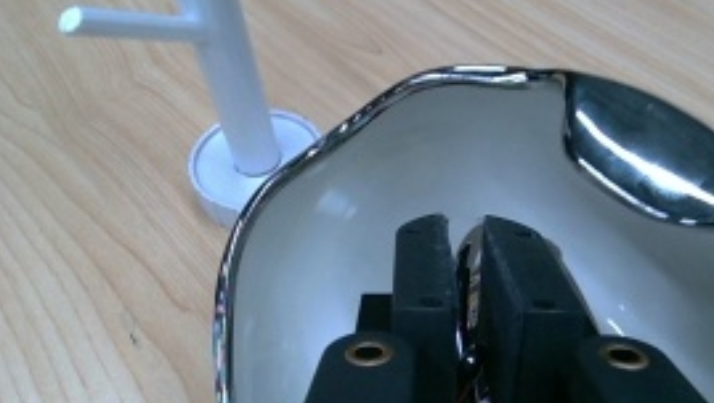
Seen from the camera, the spot at (627, 59) lies further off than the bowl @ (704, 194) by about 19.8 centimeters.
The spot at (545, 399) lies at roughly 7.6 centimeters from the camera.
Seen from the camera, of the spot at (529, 30) and the spot at (285, 160) the further one is the spot at (529, 30).
From the look of it, the spot at (436, 391) is 7.9 centimeters from the camera.
The spot at (667, 41) is at a depth of 29.9 centimeters.
The picture puts the spot at (163, 255) at a depth of 24.5 centimeters.
The distance separating the spot at (627, 59) and the bowl @ (704, 194) is roughly 22.6 centimeters.
